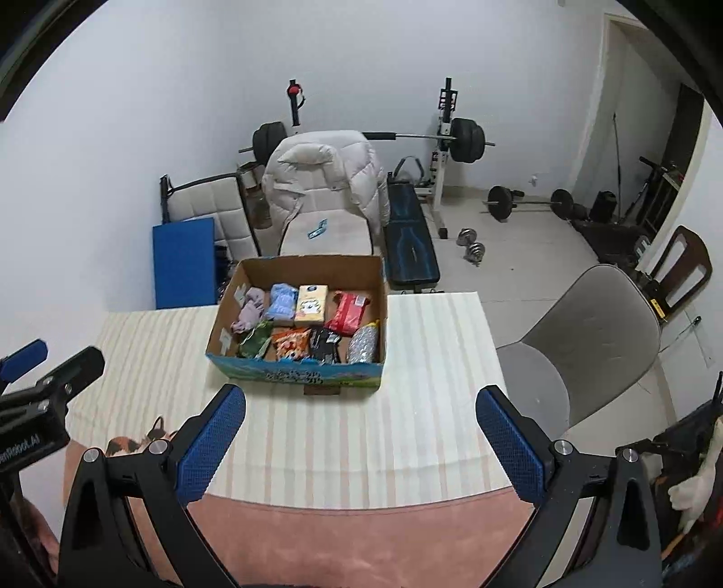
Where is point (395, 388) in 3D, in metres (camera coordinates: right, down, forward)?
(0.068, 0.164, 0.516)

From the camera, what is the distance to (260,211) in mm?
1831

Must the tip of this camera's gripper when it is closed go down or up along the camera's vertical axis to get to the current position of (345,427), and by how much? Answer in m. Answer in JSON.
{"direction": "down", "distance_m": 0.188}

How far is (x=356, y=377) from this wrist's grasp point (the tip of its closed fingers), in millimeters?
352

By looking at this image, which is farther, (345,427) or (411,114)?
(411,114)

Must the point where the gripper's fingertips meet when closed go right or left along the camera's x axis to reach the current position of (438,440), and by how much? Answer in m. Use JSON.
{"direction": "right", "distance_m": 0.142}

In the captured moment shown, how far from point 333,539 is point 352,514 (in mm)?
62

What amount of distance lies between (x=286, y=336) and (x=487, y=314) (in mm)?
1223

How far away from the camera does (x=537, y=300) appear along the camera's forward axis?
147.2 cm

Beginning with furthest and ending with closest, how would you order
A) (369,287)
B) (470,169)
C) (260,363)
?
(470,169)
(369,287)
(260,363)

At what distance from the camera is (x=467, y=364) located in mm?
545

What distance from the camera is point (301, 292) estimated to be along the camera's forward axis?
23.71 inches

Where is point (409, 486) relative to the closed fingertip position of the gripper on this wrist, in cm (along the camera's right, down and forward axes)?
(8.5, 28.2, 27.3)

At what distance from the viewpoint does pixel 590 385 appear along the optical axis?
60.0 centimetres

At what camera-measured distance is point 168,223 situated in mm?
889

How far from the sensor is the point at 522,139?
1.604 meters

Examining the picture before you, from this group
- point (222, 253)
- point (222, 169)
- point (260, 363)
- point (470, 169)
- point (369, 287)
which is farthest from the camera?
point (470, 169)

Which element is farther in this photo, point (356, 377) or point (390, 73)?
point (390, 73)

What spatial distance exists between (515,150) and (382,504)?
7.667 feet

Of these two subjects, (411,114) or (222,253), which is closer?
(222,253)

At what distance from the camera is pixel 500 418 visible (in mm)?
87

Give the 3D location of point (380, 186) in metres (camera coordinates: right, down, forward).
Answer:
(0.101, -0.564, 1.262)

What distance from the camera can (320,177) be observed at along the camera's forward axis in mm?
1209

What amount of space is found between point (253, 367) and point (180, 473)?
430mm

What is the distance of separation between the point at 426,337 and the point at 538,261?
159.3 cm

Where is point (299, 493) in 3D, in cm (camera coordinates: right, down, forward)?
(-10.4, 33.1, 39.6)

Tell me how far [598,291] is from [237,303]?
94.3cm
